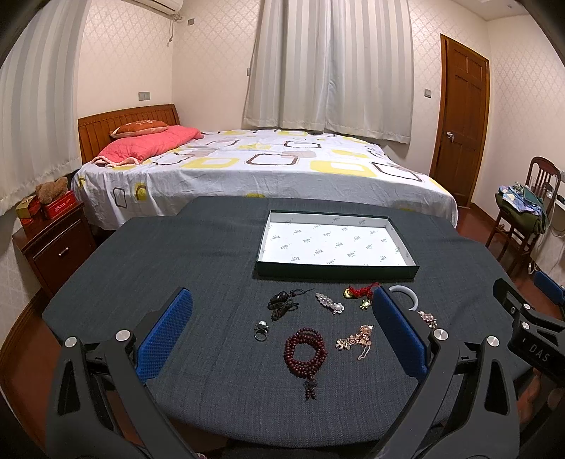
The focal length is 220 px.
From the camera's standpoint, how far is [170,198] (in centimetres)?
81.9

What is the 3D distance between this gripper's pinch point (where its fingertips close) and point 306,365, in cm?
18.7

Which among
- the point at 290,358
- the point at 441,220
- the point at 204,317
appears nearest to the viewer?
the point at 290,358

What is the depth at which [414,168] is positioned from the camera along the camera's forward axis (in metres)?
1.990

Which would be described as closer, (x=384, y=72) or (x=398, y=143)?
(x=384, y=72)

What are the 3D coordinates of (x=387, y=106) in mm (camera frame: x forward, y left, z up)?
(1661, -992, 1149)

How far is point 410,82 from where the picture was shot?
58.64 inches

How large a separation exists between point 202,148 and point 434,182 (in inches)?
50.99

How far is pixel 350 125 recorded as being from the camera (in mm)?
1803

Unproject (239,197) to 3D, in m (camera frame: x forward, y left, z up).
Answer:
(0.763, 0.156, 0.110)

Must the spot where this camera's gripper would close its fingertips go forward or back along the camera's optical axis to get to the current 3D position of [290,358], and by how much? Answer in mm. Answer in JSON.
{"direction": "forward", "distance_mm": 123}

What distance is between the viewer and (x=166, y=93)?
1.763 m

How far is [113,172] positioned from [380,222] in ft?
3.910

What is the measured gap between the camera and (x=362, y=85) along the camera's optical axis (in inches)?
62.43

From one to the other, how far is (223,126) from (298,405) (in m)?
2.308

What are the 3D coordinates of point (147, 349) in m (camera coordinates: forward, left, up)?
(0.063, 0.053, -0.047)

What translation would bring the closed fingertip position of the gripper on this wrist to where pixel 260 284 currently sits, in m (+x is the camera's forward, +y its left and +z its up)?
(0.251, 0.040, -0.067)

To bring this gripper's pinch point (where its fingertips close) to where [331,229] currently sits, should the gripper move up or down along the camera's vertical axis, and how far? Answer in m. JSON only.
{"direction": "up", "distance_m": 0.031}

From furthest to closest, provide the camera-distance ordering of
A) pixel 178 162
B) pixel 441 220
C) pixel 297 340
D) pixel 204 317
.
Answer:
1. pixel 178 162
2. pixel 441 220
3. pixel 204 317
4. pixel 297 340

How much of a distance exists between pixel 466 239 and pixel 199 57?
8.472 ft

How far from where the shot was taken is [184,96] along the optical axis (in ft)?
6.093

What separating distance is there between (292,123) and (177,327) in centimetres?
206.0

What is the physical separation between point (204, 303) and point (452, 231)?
76.3cm

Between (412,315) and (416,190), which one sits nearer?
(412,315)

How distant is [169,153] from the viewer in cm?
115.3

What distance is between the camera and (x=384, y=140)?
6.131 feet

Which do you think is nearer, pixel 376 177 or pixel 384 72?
pixel 376 177
